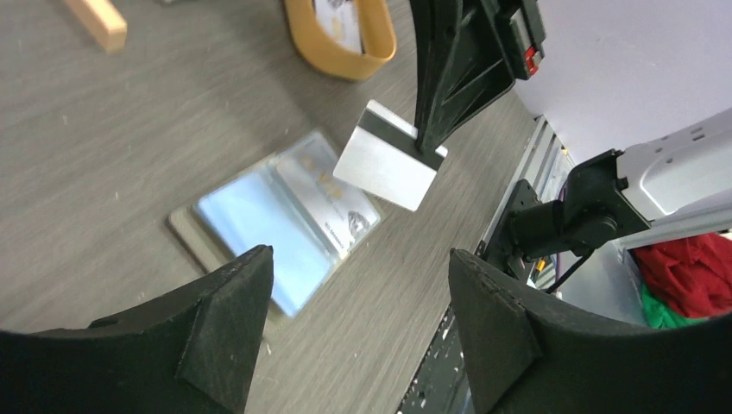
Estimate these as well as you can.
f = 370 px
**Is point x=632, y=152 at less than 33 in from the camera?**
yes

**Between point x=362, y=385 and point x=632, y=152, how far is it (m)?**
0.342 m

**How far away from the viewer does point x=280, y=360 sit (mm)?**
252 mm

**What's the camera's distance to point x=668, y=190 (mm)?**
334 mm

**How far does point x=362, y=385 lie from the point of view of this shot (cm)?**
28.4 cm

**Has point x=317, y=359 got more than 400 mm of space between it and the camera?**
no

